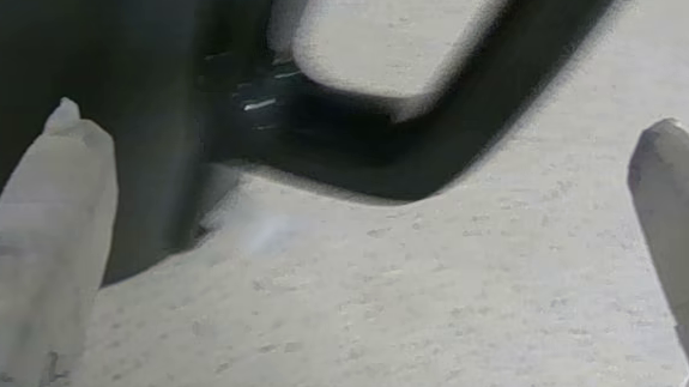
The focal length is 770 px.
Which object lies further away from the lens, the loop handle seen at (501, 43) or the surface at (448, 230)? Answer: The surface at (448, 230) sits farther back.
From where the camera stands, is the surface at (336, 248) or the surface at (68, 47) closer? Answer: That would be the surface at (68, 47).
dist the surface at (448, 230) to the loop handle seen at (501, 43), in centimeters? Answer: roughly 15.5 cm
